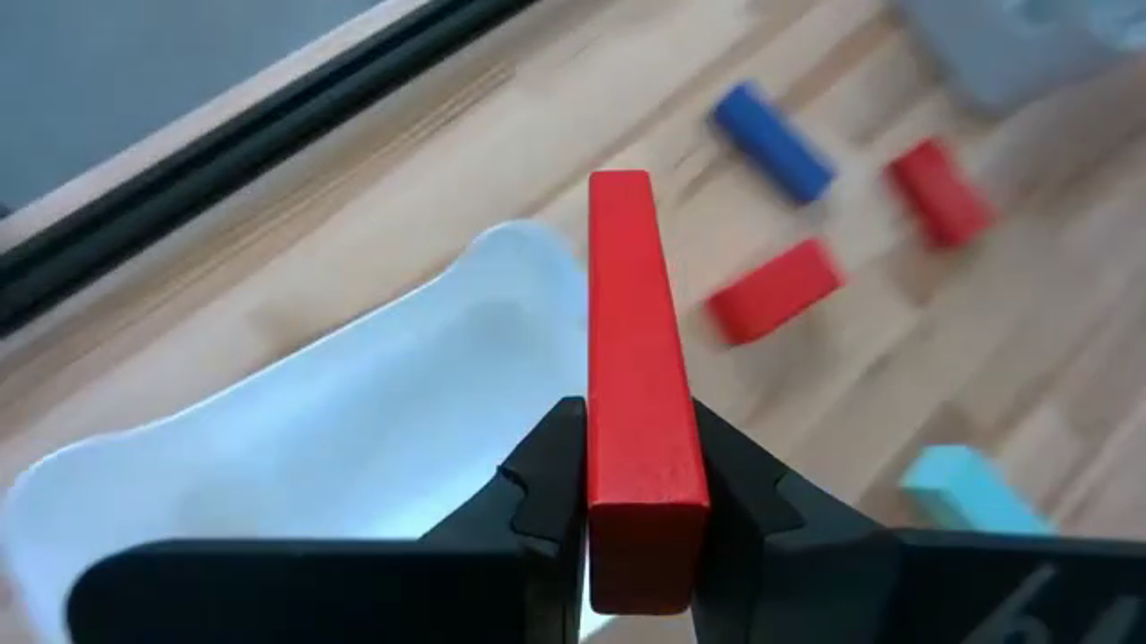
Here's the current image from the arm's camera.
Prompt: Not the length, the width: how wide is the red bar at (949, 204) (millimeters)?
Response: approximately 33 millimeters

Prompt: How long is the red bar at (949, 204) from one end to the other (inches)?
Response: approximately 2.5 inches

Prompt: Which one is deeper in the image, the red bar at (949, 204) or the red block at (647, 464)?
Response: the red bar

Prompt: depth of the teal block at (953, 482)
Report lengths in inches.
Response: approximately 11.3 inches

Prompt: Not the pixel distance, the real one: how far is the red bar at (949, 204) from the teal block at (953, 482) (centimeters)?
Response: approximately 15.7 centimeters

